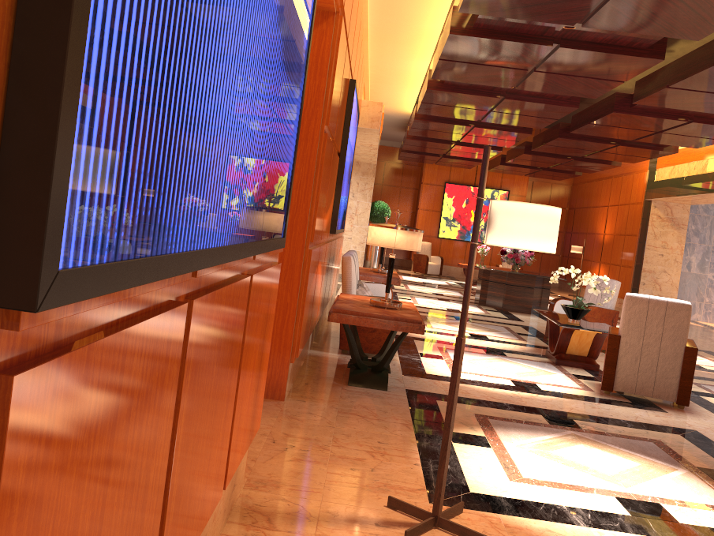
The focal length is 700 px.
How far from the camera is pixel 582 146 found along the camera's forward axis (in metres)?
13.4

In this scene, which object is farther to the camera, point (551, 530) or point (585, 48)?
point (585, 48)

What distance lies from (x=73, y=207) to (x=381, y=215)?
1835 centimetres

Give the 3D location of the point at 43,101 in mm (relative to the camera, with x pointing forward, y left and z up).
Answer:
(673, 307, 163)

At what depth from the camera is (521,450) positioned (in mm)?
4398

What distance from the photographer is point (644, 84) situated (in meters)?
8.78

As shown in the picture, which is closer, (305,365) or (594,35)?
(305,365)

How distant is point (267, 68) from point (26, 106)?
46.8 inches

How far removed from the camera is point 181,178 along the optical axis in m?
1.15

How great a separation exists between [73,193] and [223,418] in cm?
155

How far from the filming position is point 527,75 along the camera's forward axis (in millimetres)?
8458

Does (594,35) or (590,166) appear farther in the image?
(590,166)

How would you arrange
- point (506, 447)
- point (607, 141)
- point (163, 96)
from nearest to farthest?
1. point (163, 96)
2. point (506, 447)
3. point (607, 141)

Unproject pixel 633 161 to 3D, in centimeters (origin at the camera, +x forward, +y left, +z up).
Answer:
(1457, -573, 221)

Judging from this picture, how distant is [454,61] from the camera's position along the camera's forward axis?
8132 millimetres

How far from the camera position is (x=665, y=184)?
15920 mm

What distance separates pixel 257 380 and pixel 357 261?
15.7 feet

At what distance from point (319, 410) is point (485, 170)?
7.58ft

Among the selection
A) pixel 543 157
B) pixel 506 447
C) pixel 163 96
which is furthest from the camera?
pixel 543 157

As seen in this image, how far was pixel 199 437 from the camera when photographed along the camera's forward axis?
1868 mm

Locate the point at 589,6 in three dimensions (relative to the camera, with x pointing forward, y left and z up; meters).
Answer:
(5.74, -1.92, 2.16)

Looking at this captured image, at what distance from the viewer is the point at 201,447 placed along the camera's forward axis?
1907mm

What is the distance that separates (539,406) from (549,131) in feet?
29.5
